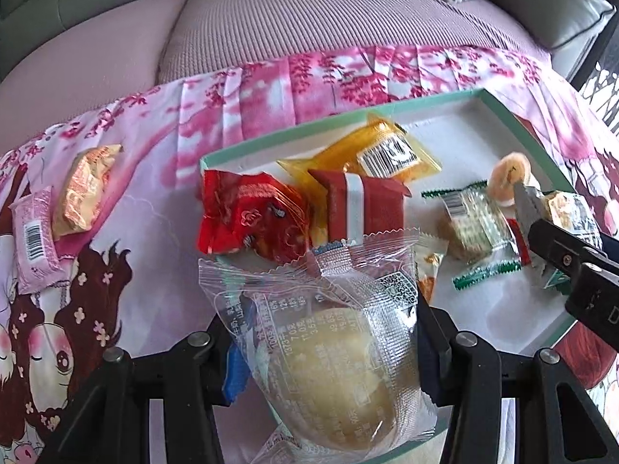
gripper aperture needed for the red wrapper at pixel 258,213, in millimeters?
around 63 mm
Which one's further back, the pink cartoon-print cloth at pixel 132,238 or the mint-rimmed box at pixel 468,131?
the mint-rimmed box
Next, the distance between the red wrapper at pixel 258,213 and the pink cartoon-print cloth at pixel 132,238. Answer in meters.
around 0.127 m
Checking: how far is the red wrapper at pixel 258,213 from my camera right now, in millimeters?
around 167 mm
